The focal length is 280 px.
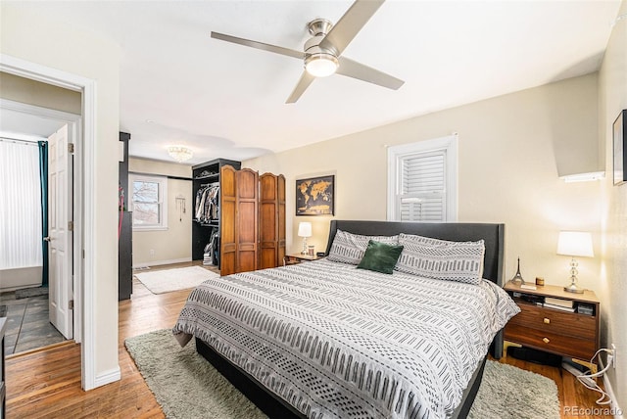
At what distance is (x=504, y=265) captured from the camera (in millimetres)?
2805

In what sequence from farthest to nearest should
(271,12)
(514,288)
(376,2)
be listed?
(514,288), (271,12), (376,2)

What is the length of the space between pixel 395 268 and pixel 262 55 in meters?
2.33

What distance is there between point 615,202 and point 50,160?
5.11 meters

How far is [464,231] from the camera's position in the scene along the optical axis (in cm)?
293

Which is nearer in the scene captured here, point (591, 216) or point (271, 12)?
point (271, 12)

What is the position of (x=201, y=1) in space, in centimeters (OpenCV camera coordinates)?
(-66, -122, 163)

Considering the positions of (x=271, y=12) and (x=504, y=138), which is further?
(x=504, y=138)

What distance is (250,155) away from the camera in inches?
233

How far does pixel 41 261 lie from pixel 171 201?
269cm

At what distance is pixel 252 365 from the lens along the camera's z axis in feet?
5.47

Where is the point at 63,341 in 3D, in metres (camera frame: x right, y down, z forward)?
(-2.42, 1.27, 2.68)

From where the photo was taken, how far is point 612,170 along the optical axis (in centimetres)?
189

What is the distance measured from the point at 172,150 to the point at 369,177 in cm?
330

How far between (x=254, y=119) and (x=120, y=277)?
2.85 metres

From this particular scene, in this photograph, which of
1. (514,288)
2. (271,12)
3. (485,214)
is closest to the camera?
(271,12)

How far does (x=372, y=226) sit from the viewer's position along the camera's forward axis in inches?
145

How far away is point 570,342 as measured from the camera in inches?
84.8

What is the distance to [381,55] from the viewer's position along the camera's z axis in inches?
85.0

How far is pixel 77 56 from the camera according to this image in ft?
6.22

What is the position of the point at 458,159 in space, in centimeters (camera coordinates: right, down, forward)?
(166, -58, 318)

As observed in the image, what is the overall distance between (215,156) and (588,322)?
19.9ft

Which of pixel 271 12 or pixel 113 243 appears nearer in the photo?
pixel 271 12
